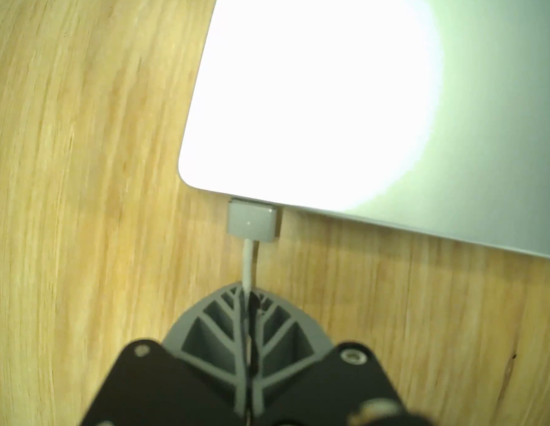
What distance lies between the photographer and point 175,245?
0.123m

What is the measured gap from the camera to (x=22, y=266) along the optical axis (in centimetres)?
12.7

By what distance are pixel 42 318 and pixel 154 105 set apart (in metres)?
0.115

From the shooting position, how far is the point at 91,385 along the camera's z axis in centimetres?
12.3

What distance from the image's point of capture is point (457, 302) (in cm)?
11.6

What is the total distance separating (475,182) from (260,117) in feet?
0.256

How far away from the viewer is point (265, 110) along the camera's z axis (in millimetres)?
104

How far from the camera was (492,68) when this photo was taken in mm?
100

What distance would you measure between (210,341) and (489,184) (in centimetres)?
10.6

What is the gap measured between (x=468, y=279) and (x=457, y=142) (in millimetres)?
54

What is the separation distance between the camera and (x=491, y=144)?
0.101 m

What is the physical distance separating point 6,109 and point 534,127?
0.241 m

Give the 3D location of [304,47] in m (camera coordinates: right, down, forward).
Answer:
(0.011, -0.059, 0.104)

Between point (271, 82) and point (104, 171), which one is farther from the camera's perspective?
point (104, 171)

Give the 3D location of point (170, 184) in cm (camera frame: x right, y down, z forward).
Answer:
(-4.4, -1.2, 12.4)

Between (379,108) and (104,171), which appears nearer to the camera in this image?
(379,108)

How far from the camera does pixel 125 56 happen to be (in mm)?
128

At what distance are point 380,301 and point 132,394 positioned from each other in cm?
9.2

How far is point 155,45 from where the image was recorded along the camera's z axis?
128mm

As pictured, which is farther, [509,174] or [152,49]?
[152,49]

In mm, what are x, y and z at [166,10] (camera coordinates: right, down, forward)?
(-50, -96, 128)
